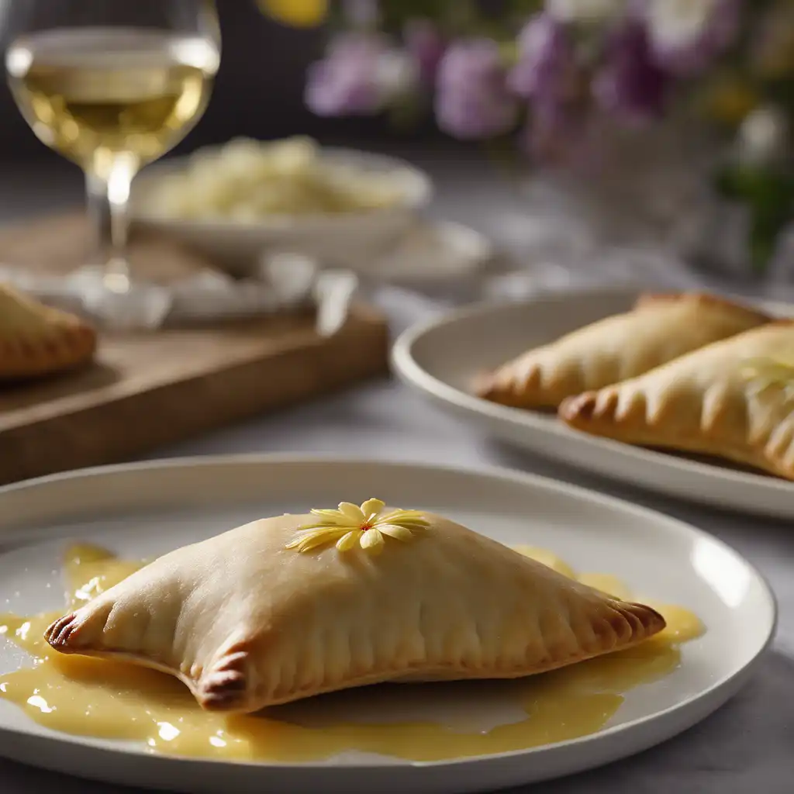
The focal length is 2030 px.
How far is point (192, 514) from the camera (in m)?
0.697
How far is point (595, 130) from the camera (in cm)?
118.5
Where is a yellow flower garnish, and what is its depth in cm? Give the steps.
Position in the image: (358, 527)
Endpoints: (288, 543), (426, 519)
Span in the image = √((426 - 288)² + (543 - 519)²) = 140 px
Physical span ≈ 4.2 cm
Depth = focal length × physical span / span in the image = 2030 × 4.2 / 140 = 60.9 cm
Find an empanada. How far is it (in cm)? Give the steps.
Position in the image: (345, 609)
Endpoints: (50, 628), (650, 609)
Span in the image = √((650 - 50)² + (628 - 609)²) = 600 px
Physical span ≈ 17.4 cm
Depth = focal length × physical span / span in the image = 2030 × 17.4 / 600 = 58.9 cm
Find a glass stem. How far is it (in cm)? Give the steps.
Position in the image: (111, 218)
Endpoints: (109, 160), (114, 291)
Span in the image = √((114 - 109)² + (291 - 160)²) = 131 px
Physical span ≈ 6.4 cm
Depth = focal length × physical span / span in the image = 2030 × 6.4 / 131 = 99.2 cm
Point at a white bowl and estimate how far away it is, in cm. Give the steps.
Position in the image: (292, 229)
Endpoints: (137, 226), (428, 202)
Span in the image = √((428 - 137)² + (226 - 202)²) = 292 px
Physical span ≈ 15.5 cm
Depth = focal length × physical span / span in the image = 2030 × 15.5 / 292 = 107.8 cm
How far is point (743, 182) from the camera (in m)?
1.168
